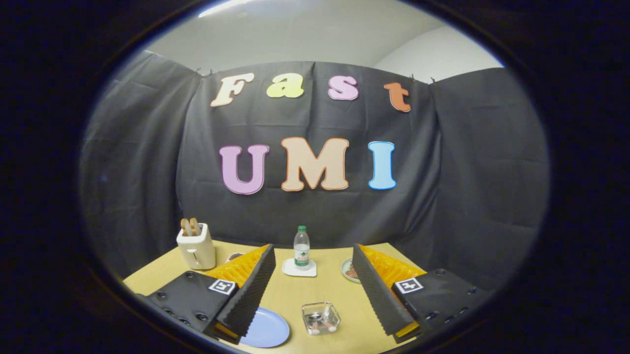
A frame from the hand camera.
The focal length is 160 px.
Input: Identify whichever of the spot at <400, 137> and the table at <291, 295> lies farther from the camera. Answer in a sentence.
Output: Of the spot at <400, 137> and the table at <291, 295>, the one farther from the camera is the spot at <400, 137>.
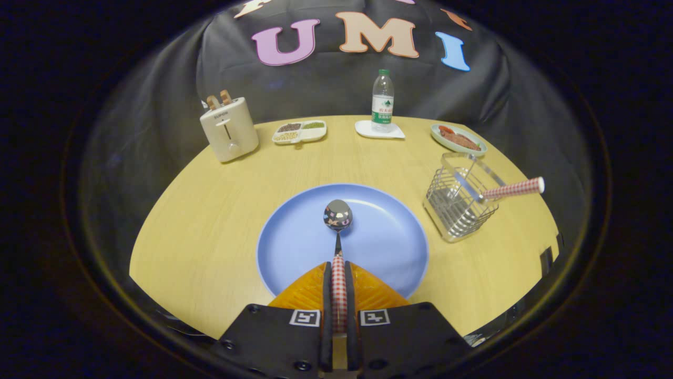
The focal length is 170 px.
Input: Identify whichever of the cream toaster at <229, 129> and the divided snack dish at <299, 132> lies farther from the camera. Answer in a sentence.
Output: Of the cream toaster at <229, 129> and the divided snack dish at <299, 132>, the one farther from the camera is the divided snack dish.
